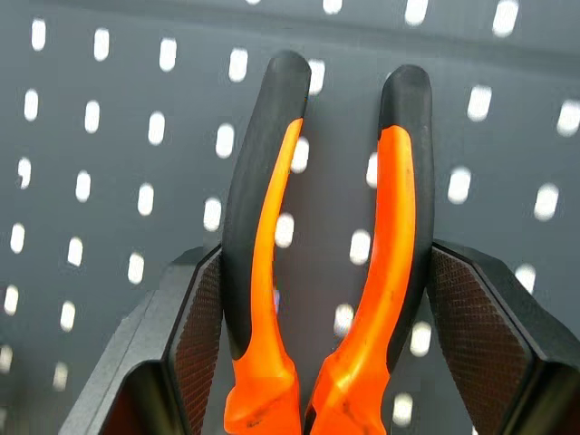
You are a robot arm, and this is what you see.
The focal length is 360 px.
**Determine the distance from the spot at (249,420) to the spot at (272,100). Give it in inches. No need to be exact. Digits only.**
3

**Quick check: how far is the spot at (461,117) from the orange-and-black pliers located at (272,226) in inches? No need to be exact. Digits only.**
3

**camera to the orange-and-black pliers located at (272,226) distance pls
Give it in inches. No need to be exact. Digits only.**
3

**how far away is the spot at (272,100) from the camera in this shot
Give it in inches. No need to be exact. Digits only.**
3

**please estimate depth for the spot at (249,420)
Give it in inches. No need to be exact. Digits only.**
3

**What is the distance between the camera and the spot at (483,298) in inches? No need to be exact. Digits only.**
3

